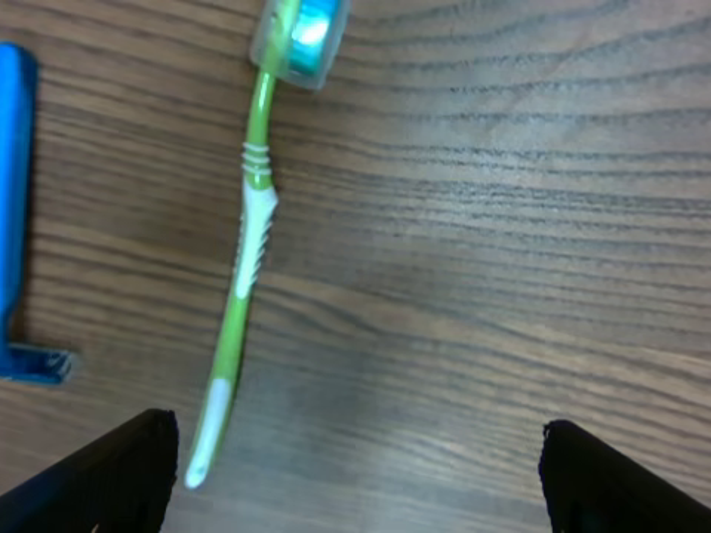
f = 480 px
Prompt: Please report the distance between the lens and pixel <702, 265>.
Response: 16.9cm

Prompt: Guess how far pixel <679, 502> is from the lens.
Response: 6.1cm

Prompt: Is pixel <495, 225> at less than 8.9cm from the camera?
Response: No

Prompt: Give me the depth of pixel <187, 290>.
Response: 17.4cm

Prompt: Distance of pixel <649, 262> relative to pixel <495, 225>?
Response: 5.7cm

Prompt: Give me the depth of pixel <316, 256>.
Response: 17.1cm

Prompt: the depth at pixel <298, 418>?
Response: 18.4cm

